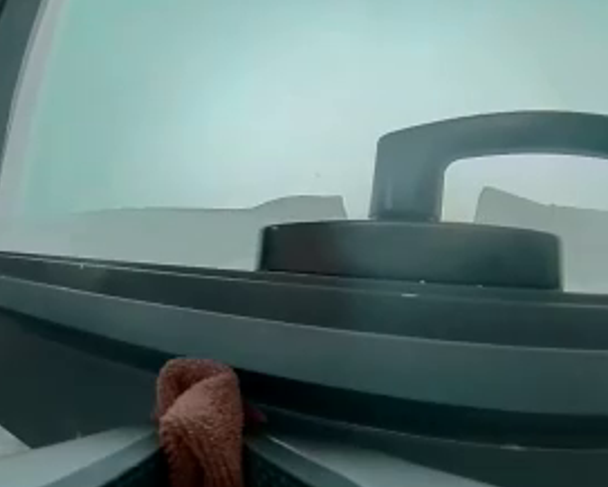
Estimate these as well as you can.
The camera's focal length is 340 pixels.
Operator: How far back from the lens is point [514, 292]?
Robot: 10.8 centimetres
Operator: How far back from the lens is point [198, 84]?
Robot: 20.8 centimetres
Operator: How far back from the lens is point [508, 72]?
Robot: 16.2 centimetres
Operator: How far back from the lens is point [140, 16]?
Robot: 23.9 centimetres
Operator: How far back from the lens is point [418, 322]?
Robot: 9.9 centimetres
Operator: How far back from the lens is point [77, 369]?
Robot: 11.9 centimetres
